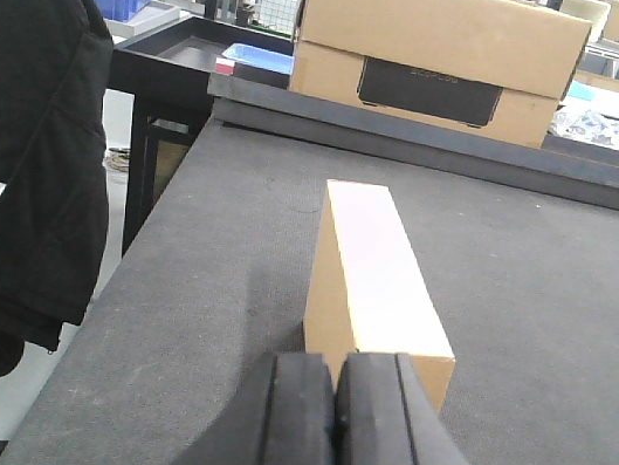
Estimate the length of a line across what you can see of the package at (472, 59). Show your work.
Physical span ≈ 47.4 cm
Edge pixels: (300, 18), (568, 83)
Span in the image = √((568 - 300)² + (83 - 18)²) = 276 px
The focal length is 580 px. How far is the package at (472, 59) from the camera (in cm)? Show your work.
Distance from the camera = focal length · physical span / span in the image = 580 · 47.4 / 276 = 99.6 cm
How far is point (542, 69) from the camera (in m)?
0.999
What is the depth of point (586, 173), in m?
1.043
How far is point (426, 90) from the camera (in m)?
1.012
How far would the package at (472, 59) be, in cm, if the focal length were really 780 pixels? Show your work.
Distance from the camera = focal length · physical span / span in the image = 780 · 47.4 / 276 = 134.0 cm
